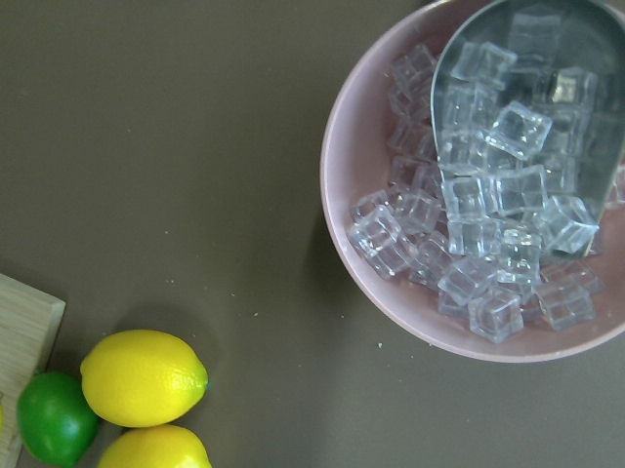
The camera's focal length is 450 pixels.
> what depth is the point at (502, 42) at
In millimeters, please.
247 mm.
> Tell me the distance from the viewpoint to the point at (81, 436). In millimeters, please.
342 mm.
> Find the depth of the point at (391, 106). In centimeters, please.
30.6 cm.
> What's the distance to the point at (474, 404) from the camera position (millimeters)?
339 mm.
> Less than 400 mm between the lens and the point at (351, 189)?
Yes.
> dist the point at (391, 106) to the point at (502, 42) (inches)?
3.2 in.
